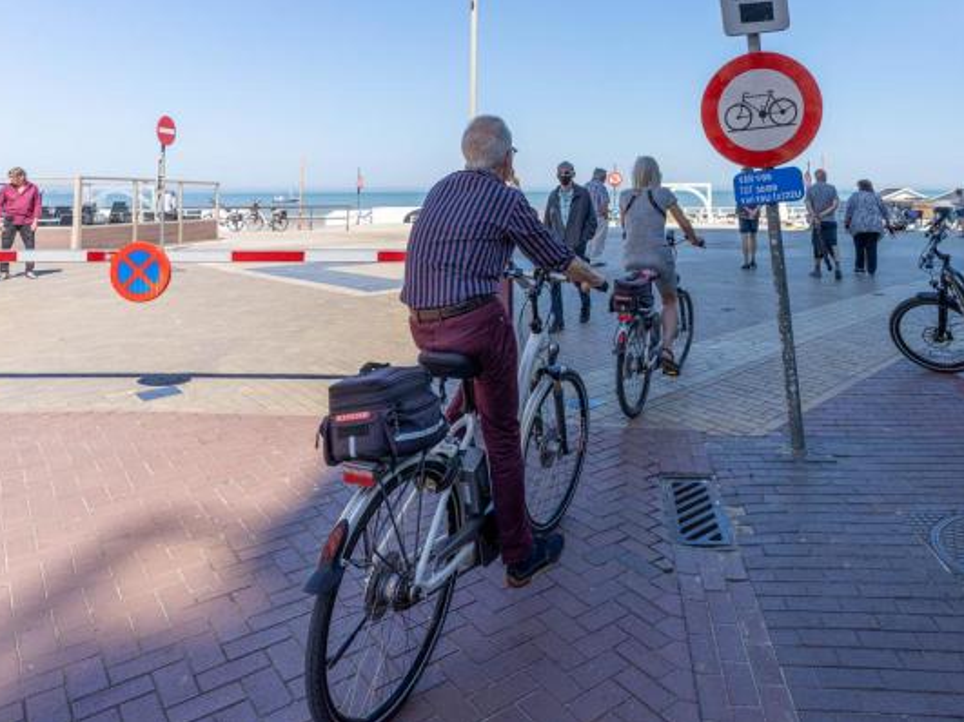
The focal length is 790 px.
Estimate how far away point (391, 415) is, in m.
2.404
